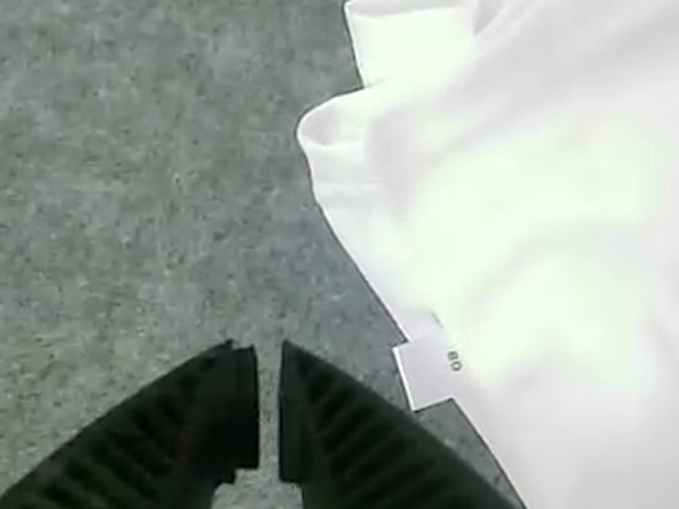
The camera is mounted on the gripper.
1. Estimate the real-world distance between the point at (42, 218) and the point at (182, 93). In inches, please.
1.7in
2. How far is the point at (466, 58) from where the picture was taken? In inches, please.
7.2in
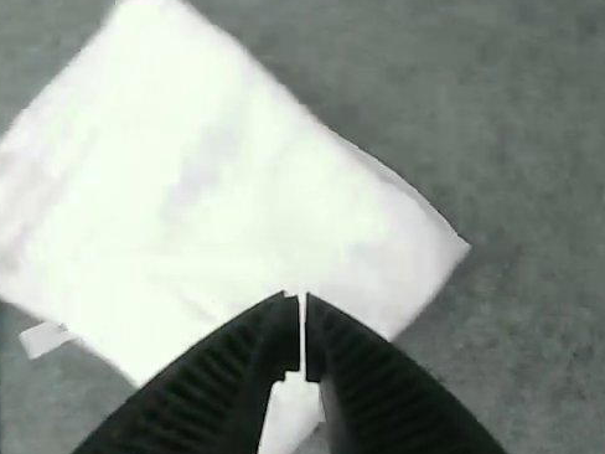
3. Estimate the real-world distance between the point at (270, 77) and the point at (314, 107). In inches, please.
1.1in
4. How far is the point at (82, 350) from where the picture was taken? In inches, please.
10.4in
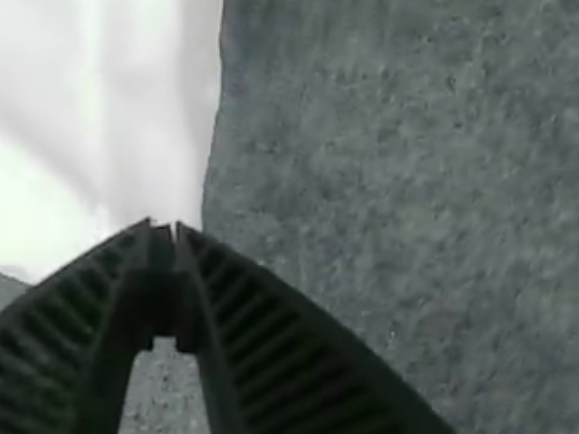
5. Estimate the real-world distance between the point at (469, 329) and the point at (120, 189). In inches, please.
3.8in
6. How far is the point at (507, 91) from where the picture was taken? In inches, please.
8.1in
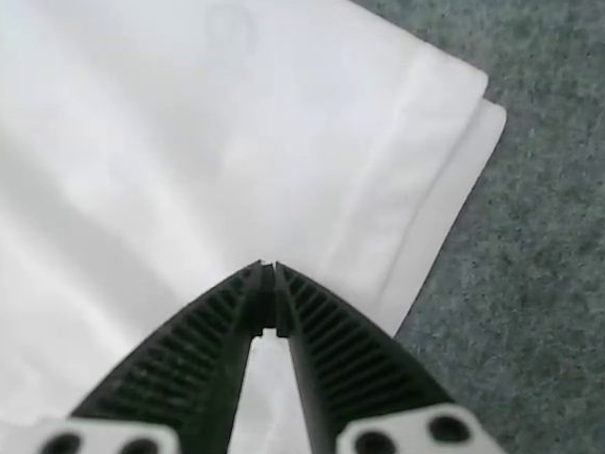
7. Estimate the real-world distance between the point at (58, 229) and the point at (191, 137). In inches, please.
1.7in
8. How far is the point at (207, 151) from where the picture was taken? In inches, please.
5.0in
